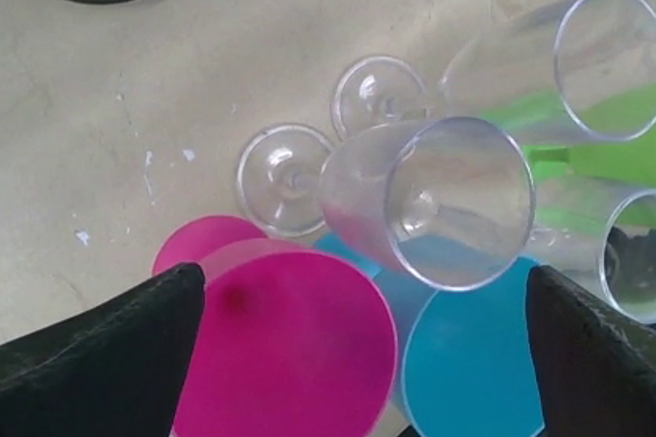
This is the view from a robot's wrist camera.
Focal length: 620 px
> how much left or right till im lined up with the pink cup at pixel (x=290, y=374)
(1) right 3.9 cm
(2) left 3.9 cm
2
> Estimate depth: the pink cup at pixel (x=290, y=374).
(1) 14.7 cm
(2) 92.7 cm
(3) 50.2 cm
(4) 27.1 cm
4
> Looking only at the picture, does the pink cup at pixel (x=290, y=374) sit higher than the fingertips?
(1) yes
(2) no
2
